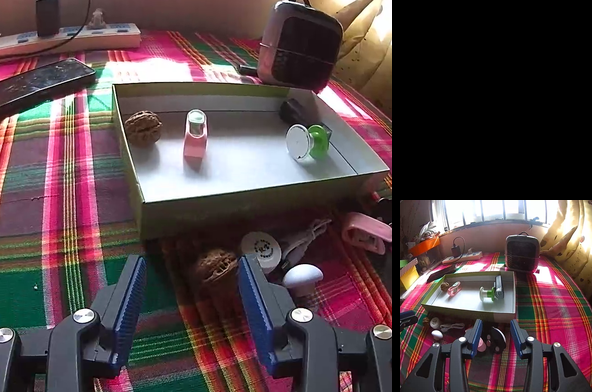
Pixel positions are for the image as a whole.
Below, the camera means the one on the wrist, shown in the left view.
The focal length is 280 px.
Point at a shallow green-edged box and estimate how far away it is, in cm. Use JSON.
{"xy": [227, 206], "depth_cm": 17.0}
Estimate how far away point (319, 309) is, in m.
0.16
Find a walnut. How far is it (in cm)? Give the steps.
Location: (142, 127)
Edges: (124, 128), (161, 128)
Size in the image = 161 - 124 = 37 px
True size: about 3.0 cm
Depth = focal length * true size / size in the image = 280 * 3.0 / 37 = 22.7 cm
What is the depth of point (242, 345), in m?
0.14
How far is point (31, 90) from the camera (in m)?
0.26
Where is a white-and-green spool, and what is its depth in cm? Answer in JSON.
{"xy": [304, 142], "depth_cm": 24.3}
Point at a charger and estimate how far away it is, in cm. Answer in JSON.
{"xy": [47, 17], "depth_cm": 33.6}
